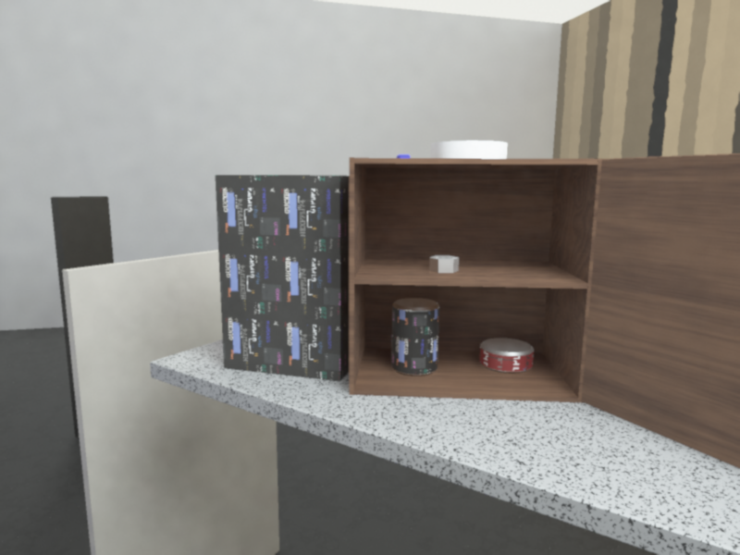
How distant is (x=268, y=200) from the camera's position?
779mm

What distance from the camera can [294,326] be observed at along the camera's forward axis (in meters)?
0.80

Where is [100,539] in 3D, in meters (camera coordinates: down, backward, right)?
(0.550, -1.086, -0.566)

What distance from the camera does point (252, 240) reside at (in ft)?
2.62

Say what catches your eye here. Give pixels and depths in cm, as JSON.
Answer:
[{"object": "nut", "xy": [444, 264], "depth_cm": 76.9}, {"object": "can", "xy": [506, 355], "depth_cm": 81.1}, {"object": "box", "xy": [284, 274], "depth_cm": 79.3}]

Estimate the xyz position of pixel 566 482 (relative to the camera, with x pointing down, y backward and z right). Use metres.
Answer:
(0.211, -0.534, 0.203)

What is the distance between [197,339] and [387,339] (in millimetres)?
541

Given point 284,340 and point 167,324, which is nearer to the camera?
point 284,340

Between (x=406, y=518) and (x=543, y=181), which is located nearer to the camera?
(x=543, y=181)

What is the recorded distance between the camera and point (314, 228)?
30.19 inches

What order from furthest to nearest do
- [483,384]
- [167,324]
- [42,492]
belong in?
1. [42,492]
2. [167,324]
3. [483,384]

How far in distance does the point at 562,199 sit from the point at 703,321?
11.93 inches

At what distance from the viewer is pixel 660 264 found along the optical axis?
0.61m

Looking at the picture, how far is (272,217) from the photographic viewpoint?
0.78 meters

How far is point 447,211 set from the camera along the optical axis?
34.91 inches

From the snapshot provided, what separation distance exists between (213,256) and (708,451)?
41.11 inches

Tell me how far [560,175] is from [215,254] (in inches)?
31.95

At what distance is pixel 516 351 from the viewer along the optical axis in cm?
82.0
